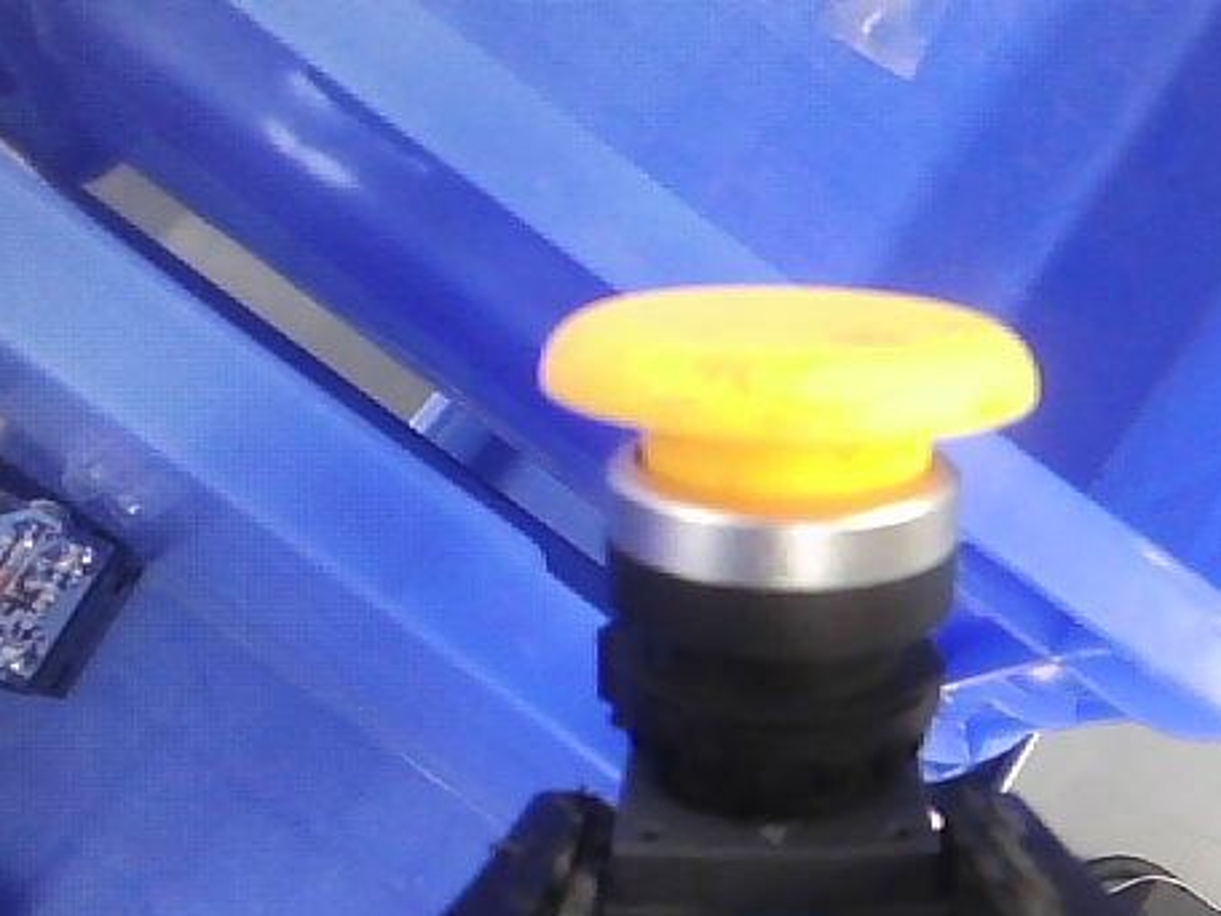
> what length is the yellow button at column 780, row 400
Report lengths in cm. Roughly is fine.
It's 4 cm long.
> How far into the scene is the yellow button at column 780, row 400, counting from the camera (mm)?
Depth: 96 mm.
